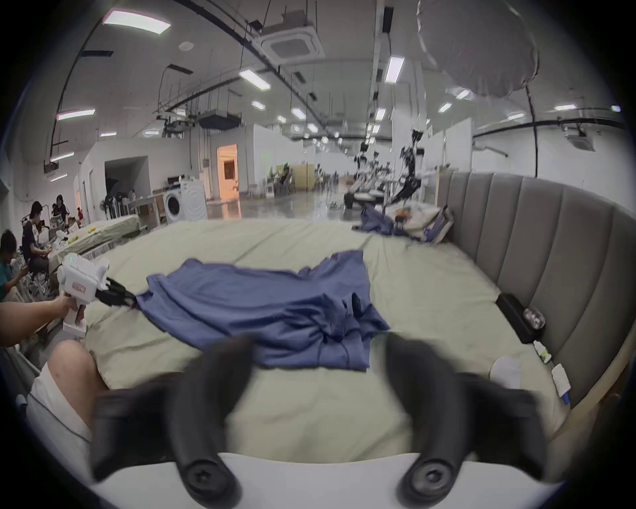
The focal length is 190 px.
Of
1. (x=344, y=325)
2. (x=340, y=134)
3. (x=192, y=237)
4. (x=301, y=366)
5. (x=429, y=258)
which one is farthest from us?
(x=340, y=134)

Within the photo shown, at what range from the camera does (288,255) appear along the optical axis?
0.646 m

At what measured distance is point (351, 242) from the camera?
30.24 inches

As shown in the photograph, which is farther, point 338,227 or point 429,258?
point 338,227

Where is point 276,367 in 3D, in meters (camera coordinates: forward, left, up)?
(0.259, 0.065, -0.178)

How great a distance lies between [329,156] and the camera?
23.117 ft

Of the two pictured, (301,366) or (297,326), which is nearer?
(301,366)

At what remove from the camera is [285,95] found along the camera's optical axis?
18.321ft

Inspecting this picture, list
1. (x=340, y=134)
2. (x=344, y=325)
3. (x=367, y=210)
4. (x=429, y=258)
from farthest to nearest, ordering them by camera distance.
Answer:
(x=340, y=134), (x=367, y=210), (x=429, y=258), (x=344, y=325)

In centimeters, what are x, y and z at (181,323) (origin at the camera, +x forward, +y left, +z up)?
(31.1, 28.7, -14.5)

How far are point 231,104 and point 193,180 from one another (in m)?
5.437

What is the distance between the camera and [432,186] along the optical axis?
3.135m

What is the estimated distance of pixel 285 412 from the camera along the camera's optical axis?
19.1cm

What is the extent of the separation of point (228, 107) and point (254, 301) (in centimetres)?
854.2

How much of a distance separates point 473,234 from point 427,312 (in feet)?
1.537

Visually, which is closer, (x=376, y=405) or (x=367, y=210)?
(x=376, y=405)

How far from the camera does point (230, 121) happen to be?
5.683 meters

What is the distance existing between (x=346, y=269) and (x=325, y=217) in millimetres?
3237

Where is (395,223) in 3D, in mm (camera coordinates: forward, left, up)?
(880, -383, 157)

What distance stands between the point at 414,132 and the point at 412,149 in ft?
1.171

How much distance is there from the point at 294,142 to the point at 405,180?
21.704 ft

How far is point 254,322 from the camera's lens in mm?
317

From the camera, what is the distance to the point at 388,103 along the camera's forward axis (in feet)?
16.158
